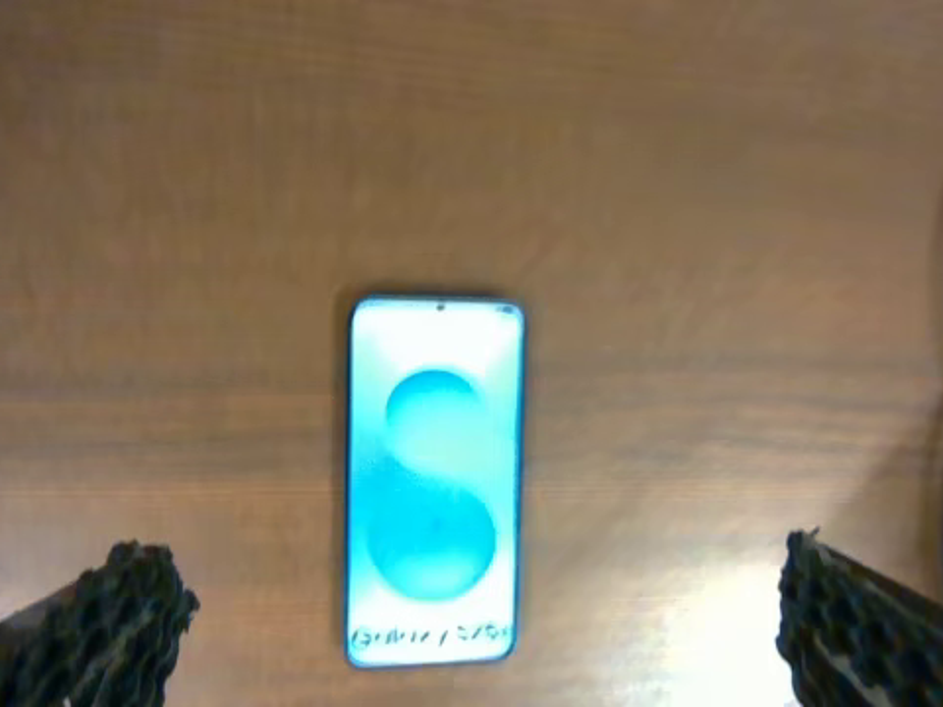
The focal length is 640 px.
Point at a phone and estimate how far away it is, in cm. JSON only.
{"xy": [435, 415], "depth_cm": 27.8}
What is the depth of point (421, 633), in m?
0.278
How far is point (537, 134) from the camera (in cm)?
29.0
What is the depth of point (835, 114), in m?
0.316
